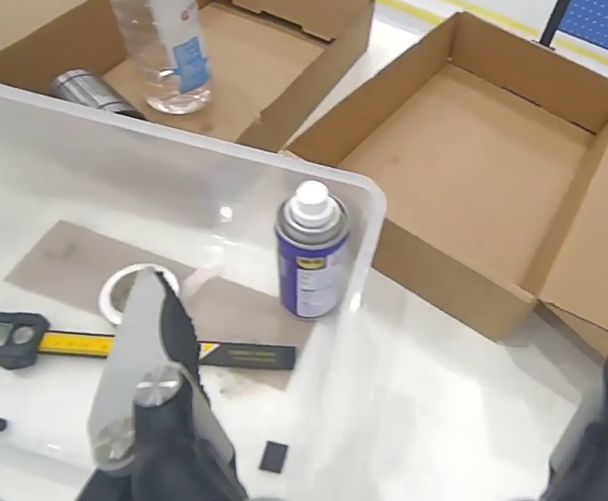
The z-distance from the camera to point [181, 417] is 0.084 metres.
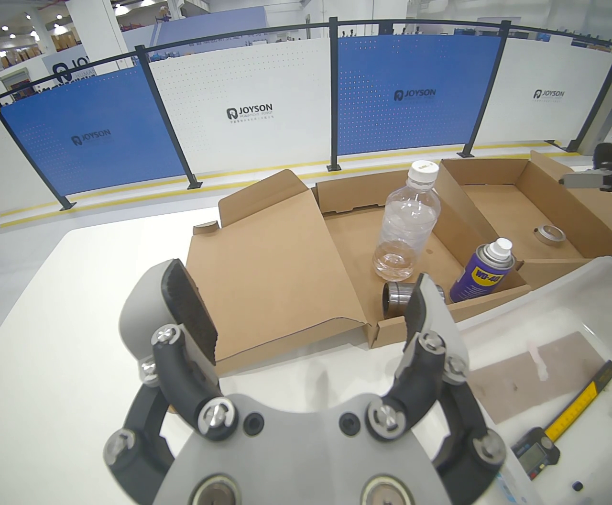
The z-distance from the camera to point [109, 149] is 2.008 metres.
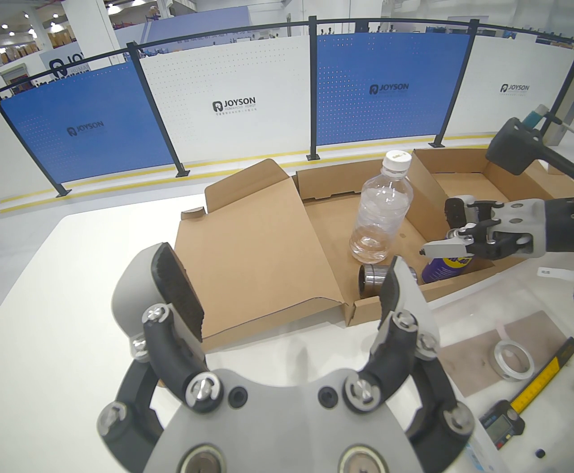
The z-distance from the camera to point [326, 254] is 0.391 metres.
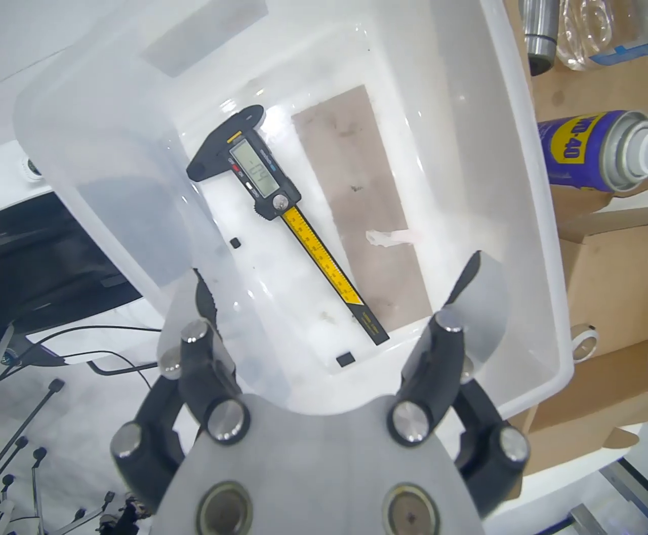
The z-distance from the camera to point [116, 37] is 0.085 metres.
